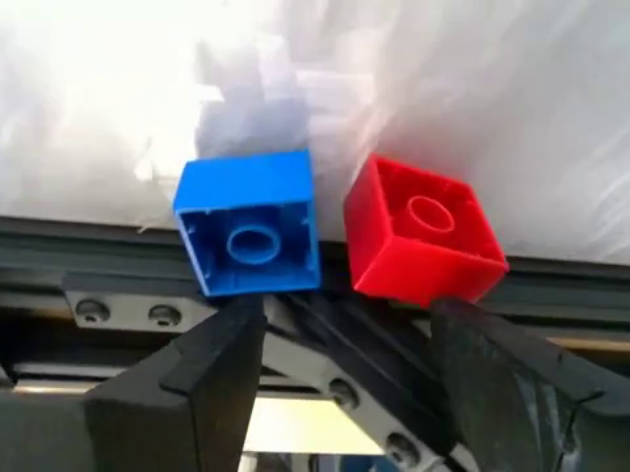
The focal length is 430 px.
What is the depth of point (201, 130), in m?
0.100
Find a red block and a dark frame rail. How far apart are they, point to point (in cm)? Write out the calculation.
Red block: pixel (423, 247), depth ≈ 8.4 cm
Dark frame rail: pixel (5, 236), depth ≈ 11.4 cm
Difference across the image ≈ 10.4 cm
Depth difference = 11.4 - 8.4 = 3.0 cm
Total distance = √(difference across the image² + depth difference²) = √(10.4² + 3.0²) = 10.8 cm
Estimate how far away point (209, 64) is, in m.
0.090
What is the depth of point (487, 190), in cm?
11.5
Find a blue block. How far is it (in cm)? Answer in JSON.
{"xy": [248, 222], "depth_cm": 9.2}
